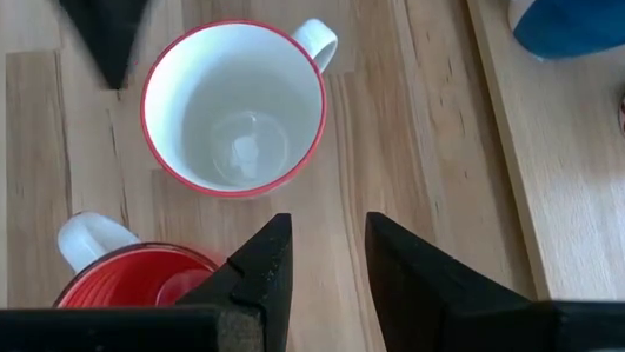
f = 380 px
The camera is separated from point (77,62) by 0.272 m.
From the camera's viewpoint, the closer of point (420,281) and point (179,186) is point (420,281).
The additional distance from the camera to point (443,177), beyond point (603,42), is 0.070 m.
